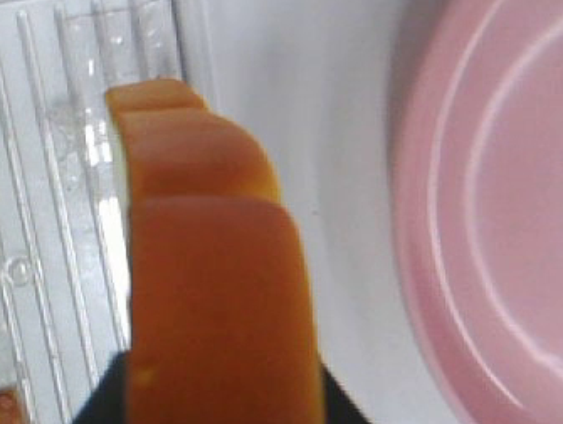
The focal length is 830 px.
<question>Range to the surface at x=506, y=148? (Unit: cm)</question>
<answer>about 24.7 cm</answer>
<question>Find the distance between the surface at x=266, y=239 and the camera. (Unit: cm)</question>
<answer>about 8.3 cm</answer>
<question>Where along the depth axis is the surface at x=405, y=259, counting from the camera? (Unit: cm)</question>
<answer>about 23.2 cm</answer>
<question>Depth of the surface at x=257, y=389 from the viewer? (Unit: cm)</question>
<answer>about 7.6 cm</answer>
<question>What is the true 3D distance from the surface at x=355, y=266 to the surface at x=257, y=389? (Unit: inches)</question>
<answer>about 7.3 in</answer>
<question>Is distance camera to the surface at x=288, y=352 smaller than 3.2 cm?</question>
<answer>no</answer>
